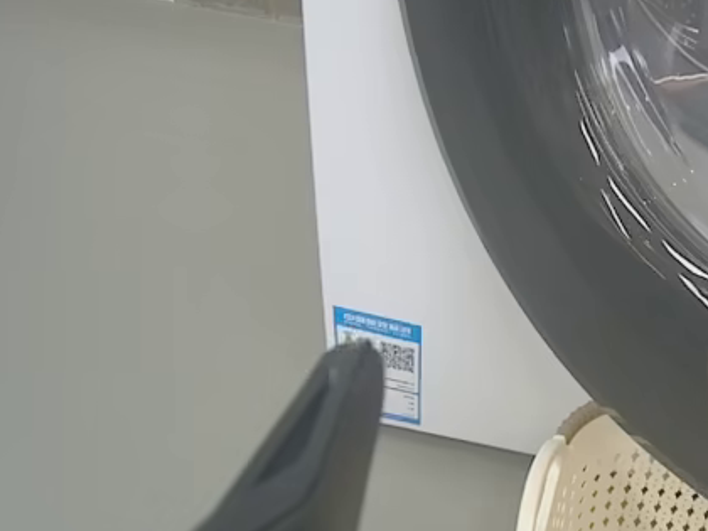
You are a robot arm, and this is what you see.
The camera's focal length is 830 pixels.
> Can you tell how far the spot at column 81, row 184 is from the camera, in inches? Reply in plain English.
Seen from the camera, the spot at column 81, row 184 lies at a depth of 38.6 inches.
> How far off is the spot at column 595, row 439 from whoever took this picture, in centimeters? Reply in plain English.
The estimated depth of the spot at column 595, row 439 from the camera is 52.0 centimeters.
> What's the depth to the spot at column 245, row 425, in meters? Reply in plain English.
Looking through the camera, the spot at column 245, row 425 is about 0.698 meters away.
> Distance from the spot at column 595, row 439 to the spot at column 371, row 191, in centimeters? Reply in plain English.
As the crow flies, the spot at column 371, row 191 to the spot at column 595, row 439 is 21.2 centimeters.
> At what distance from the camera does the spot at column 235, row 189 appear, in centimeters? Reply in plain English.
From where the picture was taken, the spot at column 235, row 189 is about 95.0 centimeters away.
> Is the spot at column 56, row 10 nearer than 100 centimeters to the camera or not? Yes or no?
No
